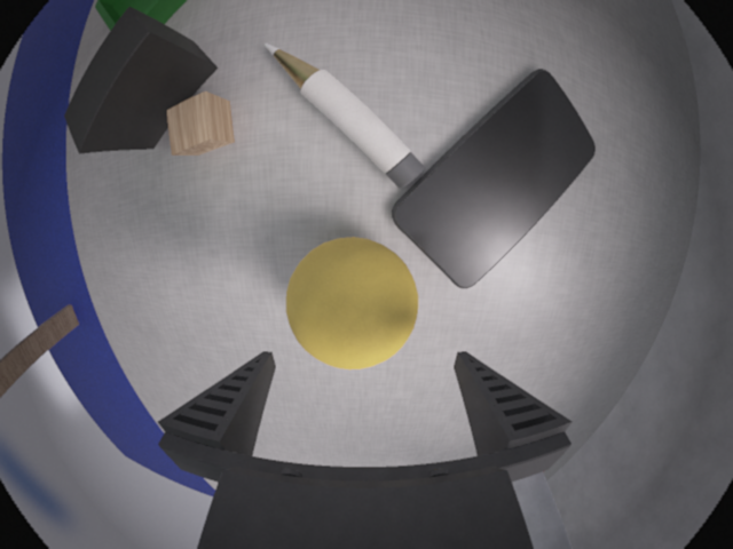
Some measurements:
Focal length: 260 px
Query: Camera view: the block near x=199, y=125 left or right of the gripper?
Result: left
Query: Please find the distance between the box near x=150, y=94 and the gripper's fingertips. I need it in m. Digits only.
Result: 0.178
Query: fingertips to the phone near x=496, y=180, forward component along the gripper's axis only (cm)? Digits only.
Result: 6.1
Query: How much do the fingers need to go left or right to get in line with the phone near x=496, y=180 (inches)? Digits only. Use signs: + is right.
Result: +3.0
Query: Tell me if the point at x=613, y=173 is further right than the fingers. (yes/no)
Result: yes
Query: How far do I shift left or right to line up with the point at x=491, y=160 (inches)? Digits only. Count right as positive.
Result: +2.8
